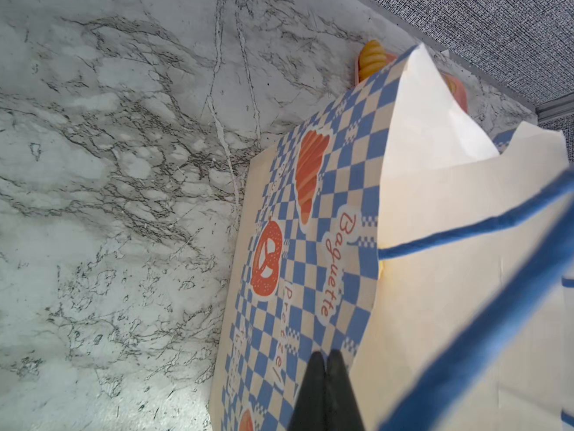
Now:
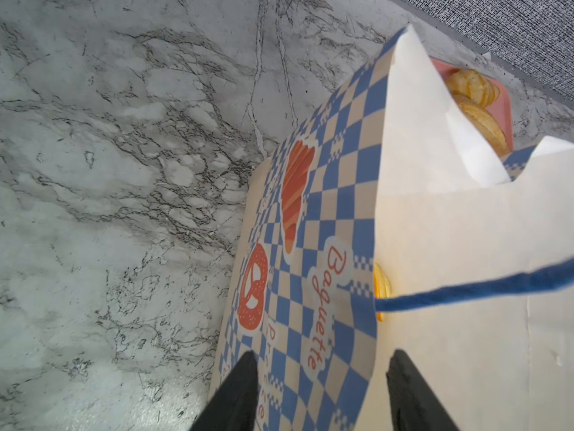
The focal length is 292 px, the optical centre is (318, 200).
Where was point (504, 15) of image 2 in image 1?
[460, 15]
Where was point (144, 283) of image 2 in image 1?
[99, 278]
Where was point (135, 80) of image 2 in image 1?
[85, 69]
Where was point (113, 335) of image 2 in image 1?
[66, 332]
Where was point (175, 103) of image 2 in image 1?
[130, 93]
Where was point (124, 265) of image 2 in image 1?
[77, 260]
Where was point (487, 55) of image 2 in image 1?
[446, 52]
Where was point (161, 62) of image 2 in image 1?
[113, 51]
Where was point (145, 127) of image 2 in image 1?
[97, 118]
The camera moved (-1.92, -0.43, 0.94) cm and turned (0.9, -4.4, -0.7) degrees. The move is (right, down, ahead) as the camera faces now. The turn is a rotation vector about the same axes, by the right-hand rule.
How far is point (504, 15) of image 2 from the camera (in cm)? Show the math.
Match in image 1: (460, 15)
Lens distortion: small, but non-square pixels can throw off triangulation
Depth by eye ≈ 49.3 cm
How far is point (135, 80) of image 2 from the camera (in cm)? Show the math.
Match in image 1: (85, 69)
Lens distortion: small, but non-square pixels can throw off triangulation
Depth by eye ≈ 30.3 cm
